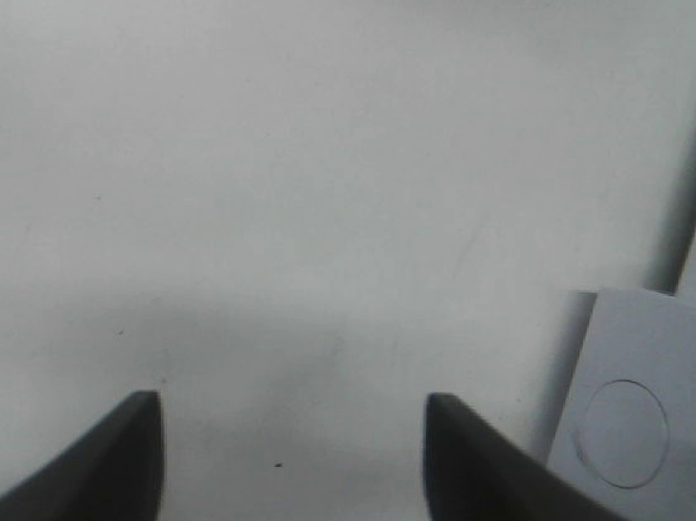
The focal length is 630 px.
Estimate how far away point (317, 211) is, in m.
0.215
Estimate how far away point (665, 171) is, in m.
0.252
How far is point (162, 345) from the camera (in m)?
0.209
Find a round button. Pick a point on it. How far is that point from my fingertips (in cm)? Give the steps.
Where the fingertips would meet: at (295, 438), depth ≈ 12.0 cm
Round button: at (622, 436), depth ≈ 21.1 cm
Forward = object depth − fingertip depth = 21.1 − 12.0 = 9.1 cm
Right of the fingertips ≈ 10.9 cm
Down from the fingertips ≈ 2.2 cm
Total distance = √(forward² + right² + down²) = √(9.1² + 10.9² + 2.2²) = 14.4 cm
